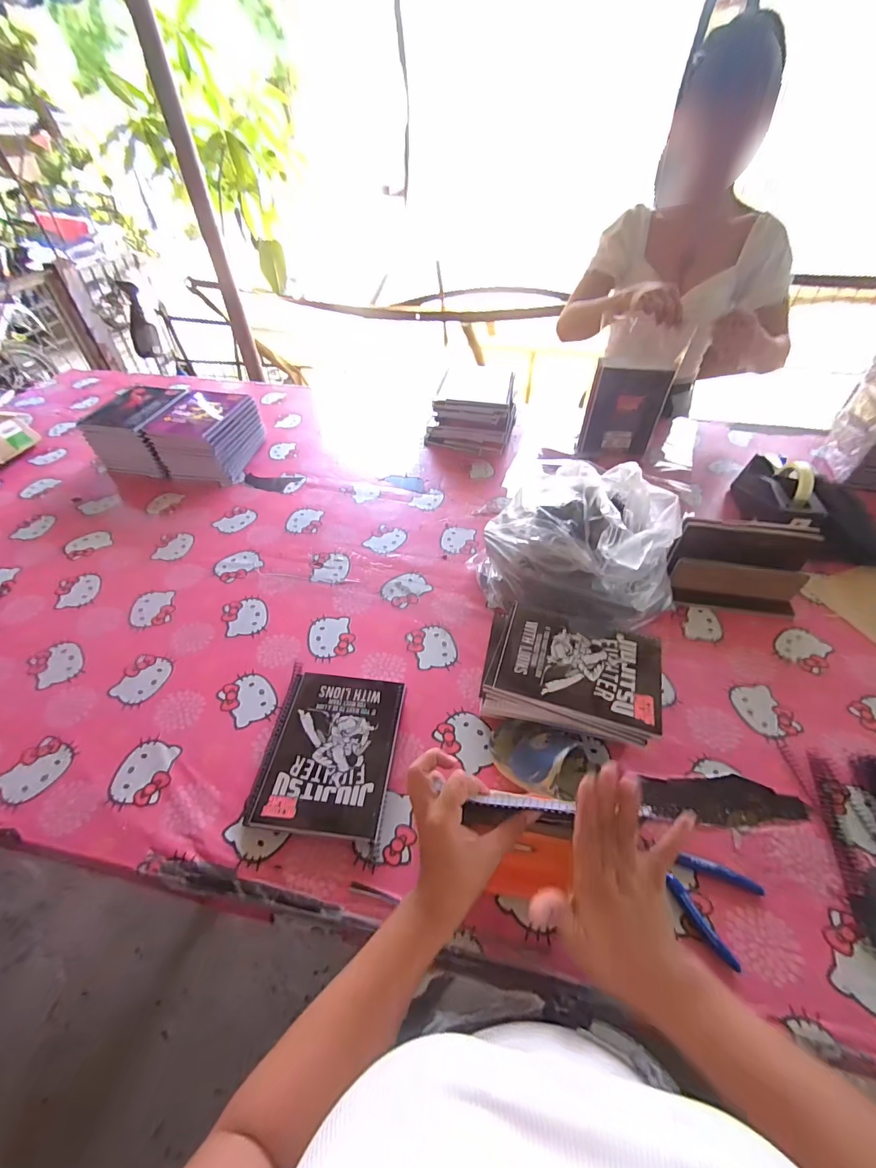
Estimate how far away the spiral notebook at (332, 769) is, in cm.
56.2
